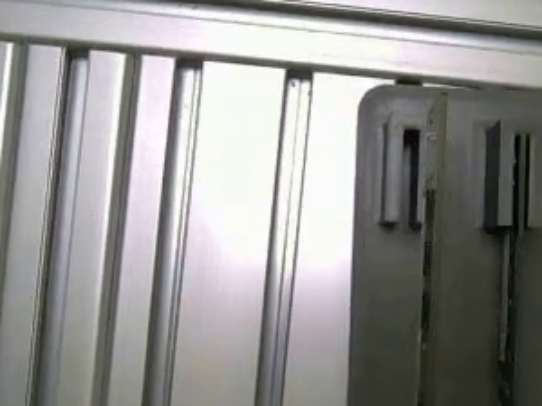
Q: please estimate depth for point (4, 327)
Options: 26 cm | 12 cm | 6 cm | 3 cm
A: 26 cm
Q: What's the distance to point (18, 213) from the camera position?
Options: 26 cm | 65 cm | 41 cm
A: 26 cm
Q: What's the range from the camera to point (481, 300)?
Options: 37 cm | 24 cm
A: 24 cm
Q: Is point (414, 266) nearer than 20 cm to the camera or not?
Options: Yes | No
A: No
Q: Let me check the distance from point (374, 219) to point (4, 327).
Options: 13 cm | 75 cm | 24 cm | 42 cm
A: 13 cm
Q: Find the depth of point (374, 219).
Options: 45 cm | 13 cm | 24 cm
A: 24 cm
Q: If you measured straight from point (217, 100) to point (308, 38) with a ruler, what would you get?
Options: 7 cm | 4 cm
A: 4 cm
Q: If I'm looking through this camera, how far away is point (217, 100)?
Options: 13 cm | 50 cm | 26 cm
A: 26 cm
